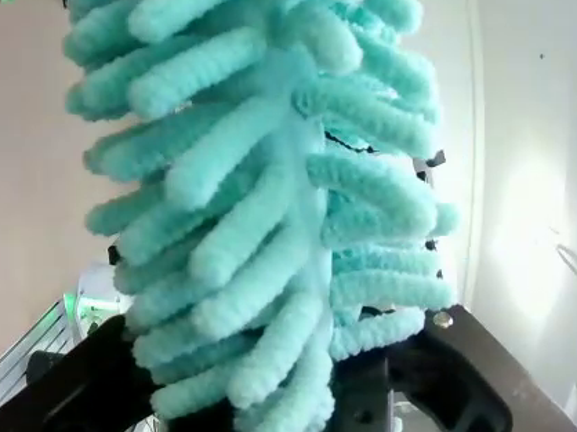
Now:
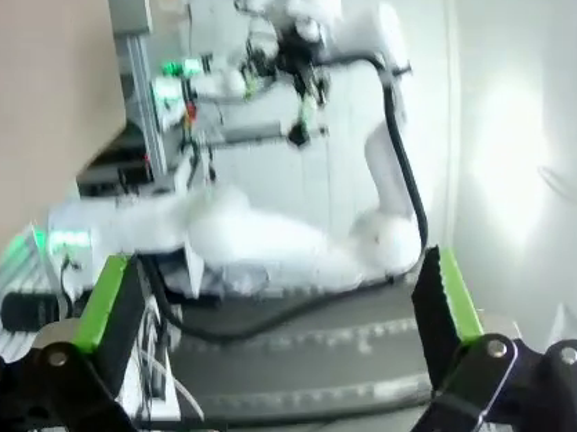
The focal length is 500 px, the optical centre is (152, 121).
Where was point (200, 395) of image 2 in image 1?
out of view
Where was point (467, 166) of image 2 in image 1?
[488, 245]
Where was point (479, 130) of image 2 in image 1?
[502, 209]
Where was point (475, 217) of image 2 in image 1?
[493, 296]
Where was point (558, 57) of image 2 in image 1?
out of view
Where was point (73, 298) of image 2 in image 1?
hidden
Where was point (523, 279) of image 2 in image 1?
[538, 357]
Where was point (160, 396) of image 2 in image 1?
out of view
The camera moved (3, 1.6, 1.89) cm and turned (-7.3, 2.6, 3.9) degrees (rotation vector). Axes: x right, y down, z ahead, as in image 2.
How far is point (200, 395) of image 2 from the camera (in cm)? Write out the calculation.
In image 1: out of view, so can't triangulate
Depth by eye: about 300.1 cm
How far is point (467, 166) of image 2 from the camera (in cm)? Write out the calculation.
In image 1: (488, 245)
Lens distortion: too large to triangulate
Depth by eye: about 285.4 cm
